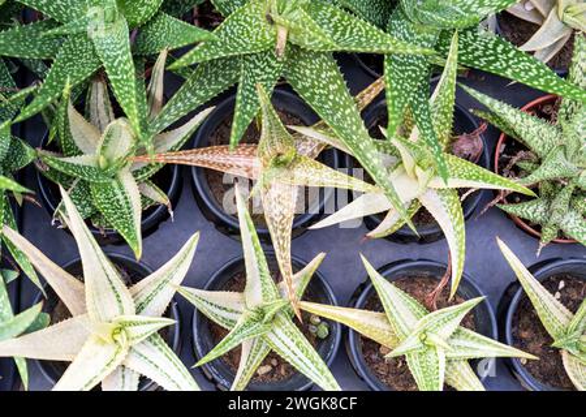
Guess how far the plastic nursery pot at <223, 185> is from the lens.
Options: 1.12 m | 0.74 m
0.74 m
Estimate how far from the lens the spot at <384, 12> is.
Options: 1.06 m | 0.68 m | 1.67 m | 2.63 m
0.68 m
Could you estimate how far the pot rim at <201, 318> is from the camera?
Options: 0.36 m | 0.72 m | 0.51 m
0.72 m
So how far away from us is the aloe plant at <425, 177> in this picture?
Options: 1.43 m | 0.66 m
0.66 m
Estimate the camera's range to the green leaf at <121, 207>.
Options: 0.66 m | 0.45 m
0.66 m
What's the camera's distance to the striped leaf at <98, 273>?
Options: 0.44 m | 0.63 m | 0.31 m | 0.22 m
0.63 m
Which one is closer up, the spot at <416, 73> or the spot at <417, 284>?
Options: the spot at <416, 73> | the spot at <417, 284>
the spot at <416, 73>
